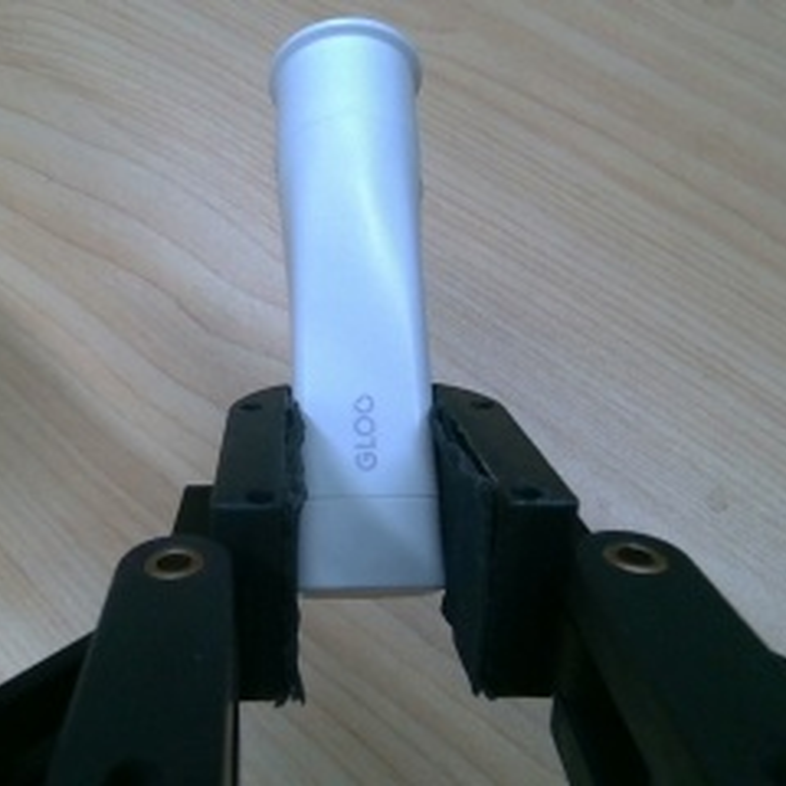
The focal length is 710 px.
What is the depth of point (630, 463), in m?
0.162
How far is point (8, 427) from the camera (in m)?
0.171
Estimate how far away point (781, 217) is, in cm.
18.9
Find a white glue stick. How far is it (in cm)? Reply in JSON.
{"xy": [345, 73], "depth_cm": 9.1}
